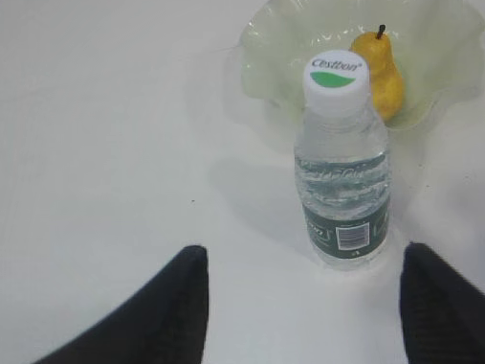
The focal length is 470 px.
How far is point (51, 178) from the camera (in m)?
0.44
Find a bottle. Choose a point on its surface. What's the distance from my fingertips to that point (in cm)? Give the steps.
Where the fingertips would meet: at (304, 277), depth ≈ 12.0 cm
Bottle: at (342, 162), depth ≈ 24.9 cm
Forward = object depth - fingertip depth = 24.9 - 12.0 = 12.9 cm
Right of the fingertips ≈ 2.3 cm
Down from the fingertips ≈ -2.7 cm
Straight-line distance = √(forward² + right² + down²) = √(12.9² + 2.3² + (-2.7)²) = 13.4 cm
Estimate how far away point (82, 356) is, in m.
0.07
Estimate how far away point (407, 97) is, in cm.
44.5
